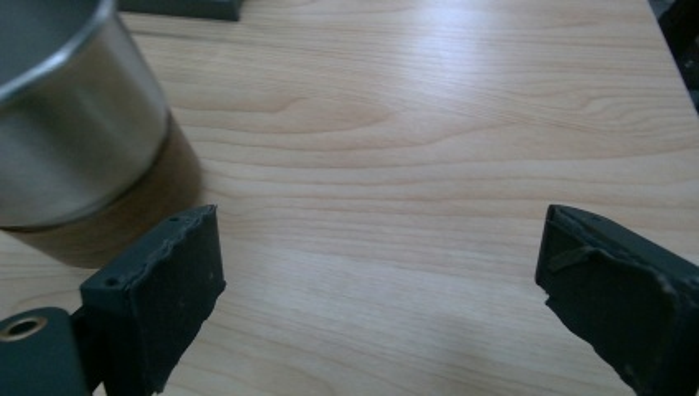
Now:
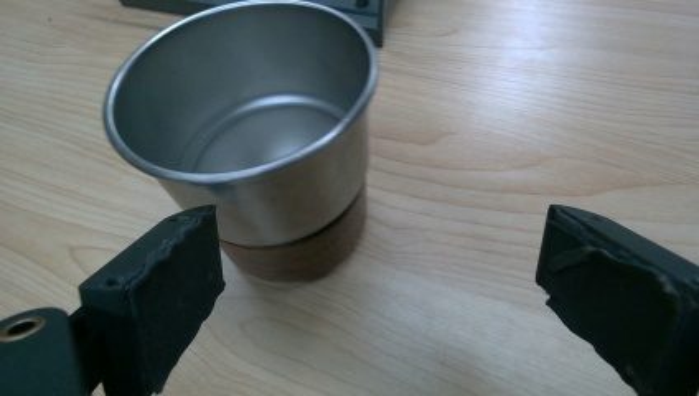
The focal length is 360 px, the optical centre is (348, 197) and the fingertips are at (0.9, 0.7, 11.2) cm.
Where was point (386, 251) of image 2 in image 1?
[226, 222]
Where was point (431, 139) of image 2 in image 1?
[281, 106]
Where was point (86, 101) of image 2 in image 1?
out of view
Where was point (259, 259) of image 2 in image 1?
[53, 242]
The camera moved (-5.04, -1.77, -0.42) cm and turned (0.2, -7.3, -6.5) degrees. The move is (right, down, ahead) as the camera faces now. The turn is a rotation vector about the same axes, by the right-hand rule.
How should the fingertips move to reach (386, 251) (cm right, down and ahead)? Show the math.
In image 1: (226, 222)
Lens distortion: small
With the camera's turn undone = (226, 222) rotated by (-0.2, 7.3, 6.5) degrees = (273, 211)
Shift in x = 273 − 386 = -113 px
Pixels from centre = 273 − 348 = -75 px
Depth = (focal length × move right − pixels from centre × move ahead) / shift = (360 × (-5.04) − (-75) × (-0.42)) / (-113) = (-1814.4 − 31.5) / (-113) = -1845.9 / (-113) = 16.3 cm
Right of the camera = (x − centre x) × depth / focal length = (386 − 348) × 16.3 / 360 = 1.7 cm
Down from the camera = (y − centre y) × depth / focal length = (251 − 197) × 16.3 / 360 = 2.4 cm
From the fingertips = (right, down, depth) − fingertips = (1.7, 2.4, 16.3) − (0.9, 0.7, 11.2) = (0.8, 1.7, 5.1) cm
Between the fingers? no
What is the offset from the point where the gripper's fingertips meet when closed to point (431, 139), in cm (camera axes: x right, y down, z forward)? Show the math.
In image 1: (281, 106)
Lens distortion: small
With the camera's turn undone = (281, 106) rotated by (-0.2, 7.3, 6.5) degrees = (338, 104)
Shift in x = 338 − 431 = -93 px
Pixels from centre = 338 − 348 = -10 px
Depth = (focal length × move right − pixels from centre × move ahead) / shift = (360 × (-5.04) − (-10) × (-0.42)) / (-93) = (-1814.4 − 4.2) / (-93) = -1818.6 / (-93) = 19.6 cm
Right of the camera = (x − centre x) × depth / focal length = (431 − 348) × 19.6 / 360 = 4.5 cm
Down from the camera = (y − centre y) × depth / focal length = (139 − 197) × 19.6 / 360 = -3.2 cm
From the fingertips = (right, down, depth) − fingertips = (4.5, -3.2, 19.6) − (0.9, 0.7, 11.2) = (3.6, -3.9, 8.4) cm
Between the fingers? no
